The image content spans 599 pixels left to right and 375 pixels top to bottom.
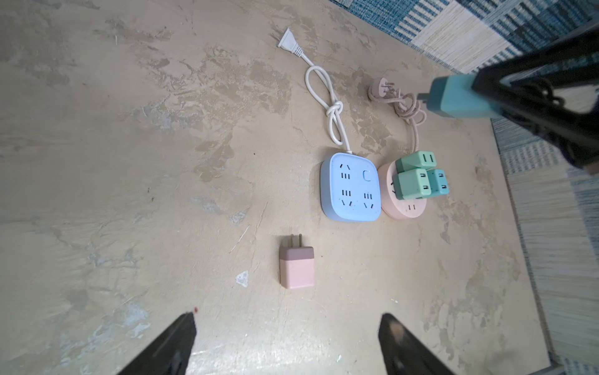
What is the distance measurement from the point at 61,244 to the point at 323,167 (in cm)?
31.1

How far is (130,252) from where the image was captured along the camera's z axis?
0.220m

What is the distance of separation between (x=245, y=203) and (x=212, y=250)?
0.066m

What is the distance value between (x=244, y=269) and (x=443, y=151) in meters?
0.523

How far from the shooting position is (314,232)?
0.312m

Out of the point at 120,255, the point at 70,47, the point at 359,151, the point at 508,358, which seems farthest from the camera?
the point at 508,358

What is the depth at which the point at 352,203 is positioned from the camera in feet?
1.029

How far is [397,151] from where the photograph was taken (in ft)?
1.423

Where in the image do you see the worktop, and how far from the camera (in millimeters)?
(129, 162), 239 millimeters

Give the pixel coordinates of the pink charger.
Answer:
(297,268)

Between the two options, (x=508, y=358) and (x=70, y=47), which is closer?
(x=70, y=47)

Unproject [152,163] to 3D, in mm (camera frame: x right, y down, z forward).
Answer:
(-160, -20, 248)

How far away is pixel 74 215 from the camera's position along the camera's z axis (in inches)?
8.23

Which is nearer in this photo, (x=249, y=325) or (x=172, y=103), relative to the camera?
(x=249, y=325)

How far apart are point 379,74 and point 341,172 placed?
291mm

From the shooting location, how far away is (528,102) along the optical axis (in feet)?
0.447

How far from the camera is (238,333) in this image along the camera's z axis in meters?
0.242

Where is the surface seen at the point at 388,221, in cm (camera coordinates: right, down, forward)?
(18.2, 6.8, 37.7)

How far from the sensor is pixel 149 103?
0.262 meters

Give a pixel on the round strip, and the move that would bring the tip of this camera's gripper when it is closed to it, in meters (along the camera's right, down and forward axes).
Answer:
(405, 209), offset (0.203, -0.005, 0.266)
